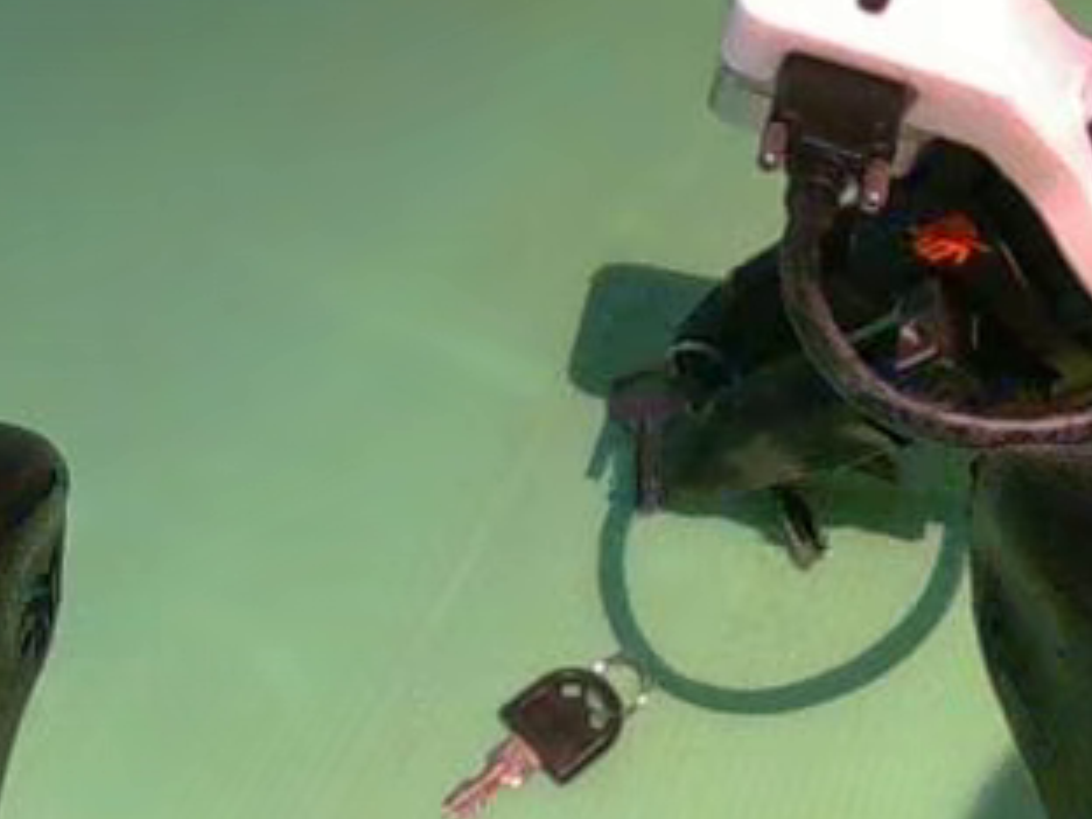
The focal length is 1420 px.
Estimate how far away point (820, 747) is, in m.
0.28
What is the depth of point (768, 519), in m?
0.32
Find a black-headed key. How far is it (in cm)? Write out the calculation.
Pixel: (568, 719)
Edges: (444, 811), (609, 687)
Apparent size = sqrt((609 - 444)**2 + (811 - 687)**2) = 206 px
Real size ~ 4.3 cm
Distance from the camera = focal length * real size / apparent size = 1420 * 4.3 / 206 = 29.6 cm
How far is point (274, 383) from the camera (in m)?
0.35
